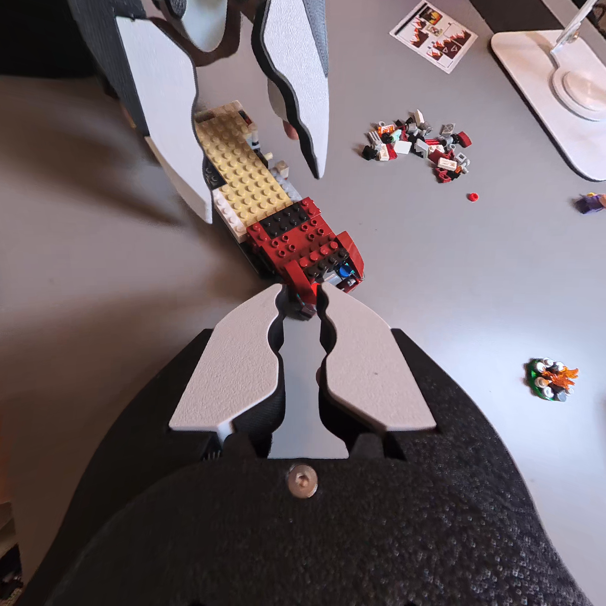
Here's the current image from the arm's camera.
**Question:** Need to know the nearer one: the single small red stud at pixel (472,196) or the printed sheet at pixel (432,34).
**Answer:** single small red stud

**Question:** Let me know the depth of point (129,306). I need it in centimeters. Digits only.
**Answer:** 16.4

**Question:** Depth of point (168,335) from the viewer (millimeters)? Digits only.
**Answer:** 164

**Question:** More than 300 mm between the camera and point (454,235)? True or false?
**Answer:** False

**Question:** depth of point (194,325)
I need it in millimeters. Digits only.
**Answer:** 168

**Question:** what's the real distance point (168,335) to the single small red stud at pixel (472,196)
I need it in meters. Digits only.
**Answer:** 0.284

